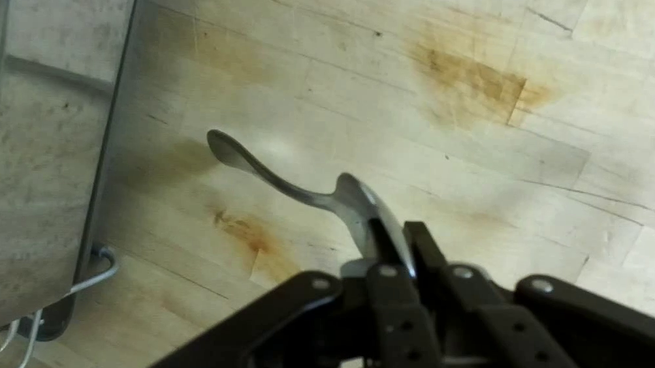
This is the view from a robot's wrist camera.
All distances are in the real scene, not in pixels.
(1) dist the spot at pixel 356,23 to the spot at pixel 428,6? Answer in a sentence.
Solution: The spot at pixel 356,23 and the spot at pixel 428,6 are 0.037 meters apart.
(2) Determine the distance from the spot at pixel 1,111 to the spot at pixel 561,240. Answer in a sentence.
Solution: From the spot at pixel 1,111 to the spot at pixel 561,240 it is 0.261 meters.
(3) Looking at this photo, what's the depth of the spot at pixel 58,38? Answer in a sentence.
Solution: The camera is separated from the spot at pixel 58,38 by 0.200 meters.
(4) As seen in the photo, which lies farther from the camera: the spot at pixel 516,321 or the spot at pixel 561,240? Answer in a sentence.
Solution: Between the spot at pixel 516,321 and the spot at pixel 561,240, the more distant from the lens is the spot at pixel 561,240.
